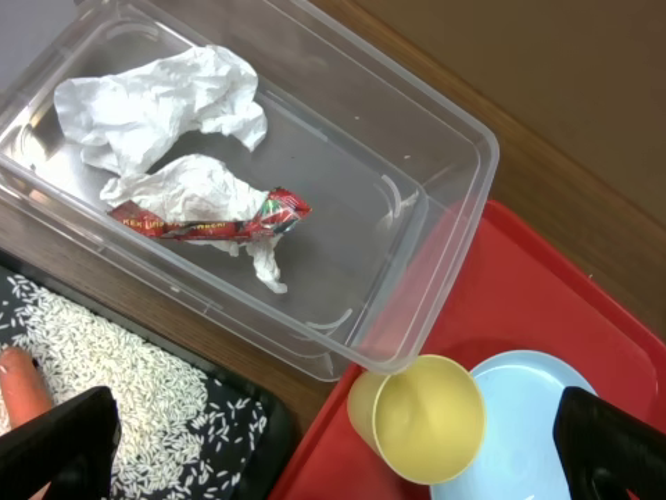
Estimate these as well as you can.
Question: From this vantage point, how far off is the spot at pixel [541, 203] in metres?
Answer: 0.449 m

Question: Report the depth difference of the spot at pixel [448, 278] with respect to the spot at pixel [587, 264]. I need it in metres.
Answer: -0.171 m

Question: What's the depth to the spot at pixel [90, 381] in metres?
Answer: 0.296 m

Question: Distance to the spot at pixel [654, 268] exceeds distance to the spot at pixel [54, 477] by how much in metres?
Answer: 0.399 m

